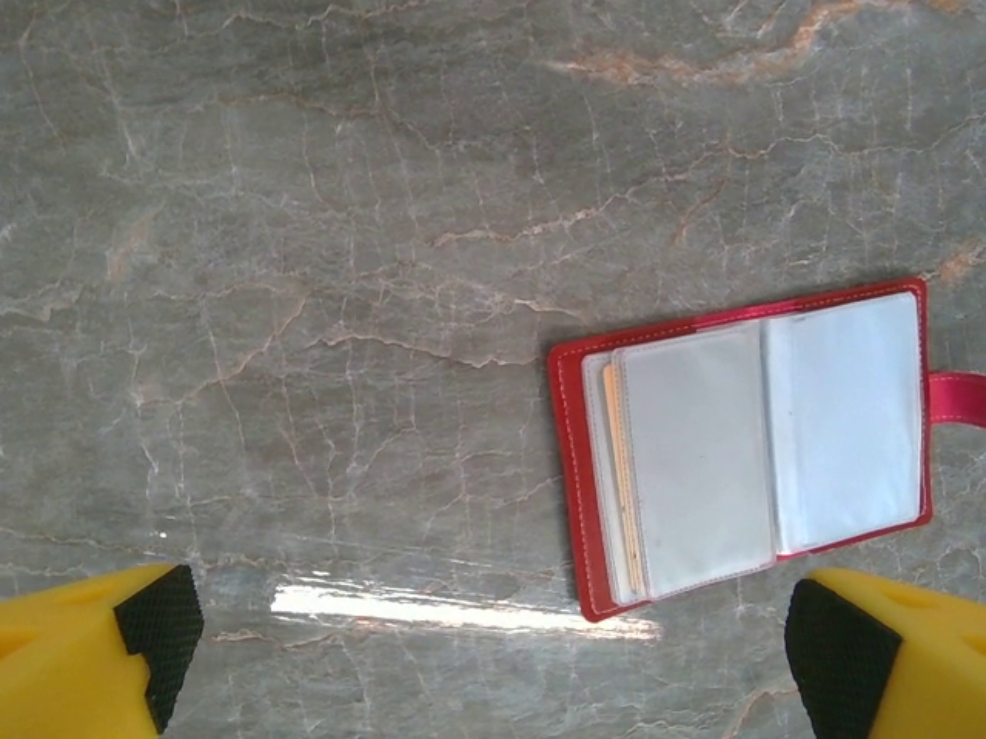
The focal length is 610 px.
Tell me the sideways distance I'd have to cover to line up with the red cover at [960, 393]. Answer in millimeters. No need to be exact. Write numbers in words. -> Right by one hundred eighty-nine millimetres
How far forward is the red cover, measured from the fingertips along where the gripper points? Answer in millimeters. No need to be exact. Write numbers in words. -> One hundred forty-eight millimetres
